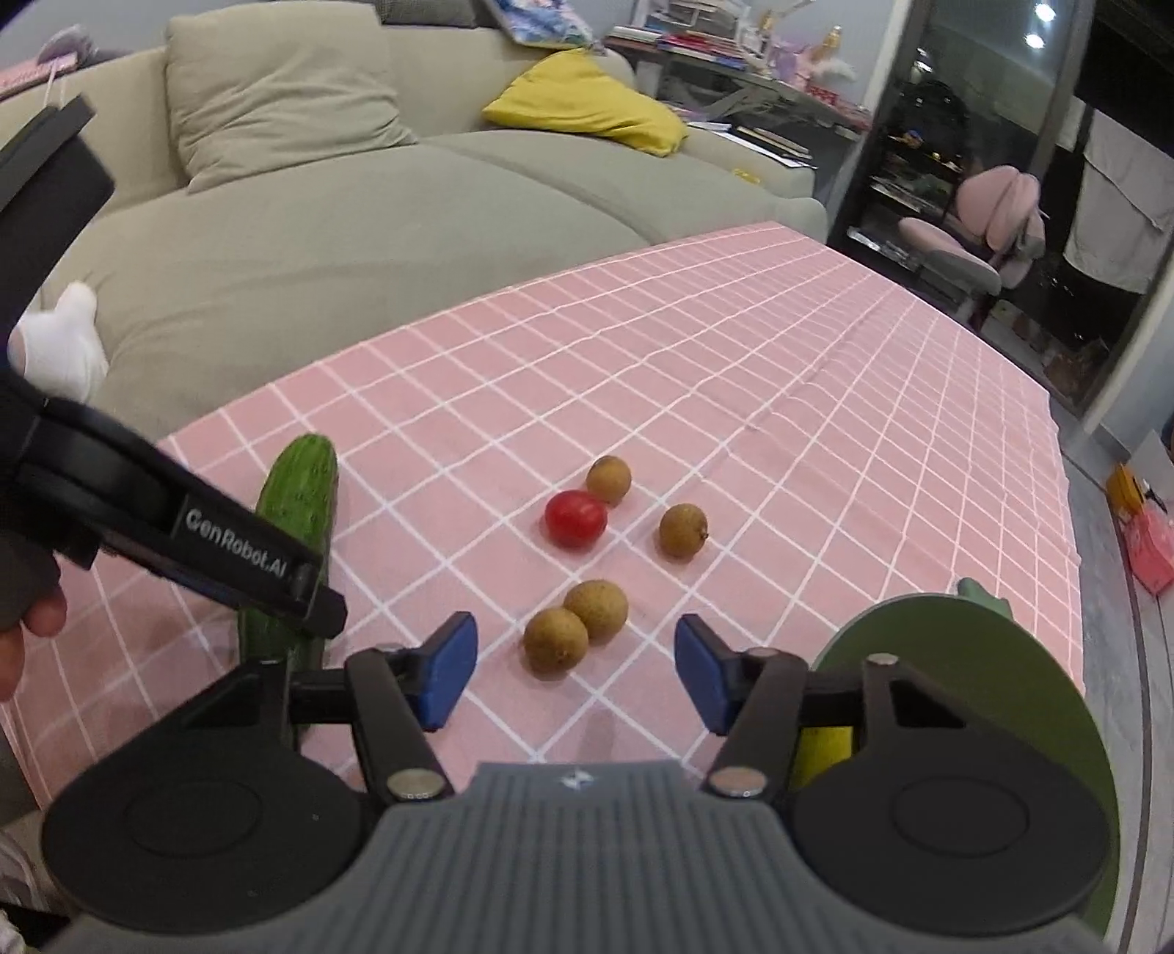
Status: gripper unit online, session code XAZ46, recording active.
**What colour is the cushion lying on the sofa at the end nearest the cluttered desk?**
Bright yellow

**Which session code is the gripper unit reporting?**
The session code is XAZ46.

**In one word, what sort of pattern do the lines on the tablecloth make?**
Grid

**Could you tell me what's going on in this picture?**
A gripper is poised over a cloth-covered table with a cucumber, a small red tomato, some round brown fruits and a bowl, with a sofa behind it.

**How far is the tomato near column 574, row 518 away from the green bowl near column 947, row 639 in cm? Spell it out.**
Eighteen centimetres.

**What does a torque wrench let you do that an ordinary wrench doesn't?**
It lets you tighten a bolt to a specific, controlled amount of torque.

